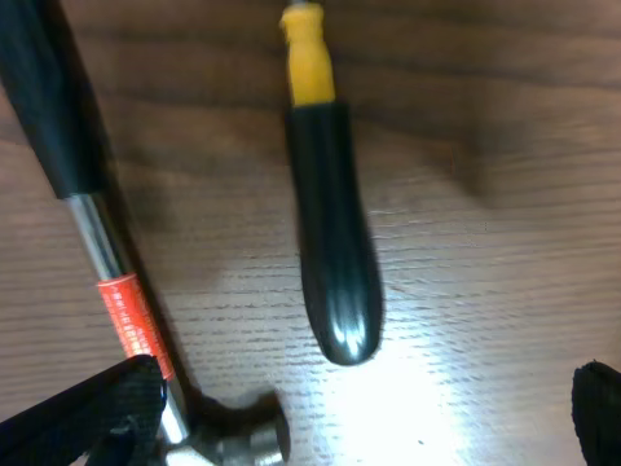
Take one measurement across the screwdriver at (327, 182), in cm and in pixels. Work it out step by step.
Actual size ≈ 1.7 cm
Endpoints: (294, 188), (356, 177)
Apparent size = √((356 − 294)² + (188 − 177)²) = 63 px
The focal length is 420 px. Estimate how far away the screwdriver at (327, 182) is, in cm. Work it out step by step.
Depth = focal length × actual size ÷ apparent size = 420 × 1.7 ÷ 63 = 11.3 cm
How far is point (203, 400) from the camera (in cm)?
14.3
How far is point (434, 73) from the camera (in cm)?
12.4
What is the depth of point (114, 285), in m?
0.12
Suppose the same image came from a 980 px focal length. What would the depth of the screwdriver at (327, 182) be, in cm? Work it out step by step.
Depth = focal length × actual size ÷ apparent size = 980 × 1.7 ÷ 63 = 26.4 cm
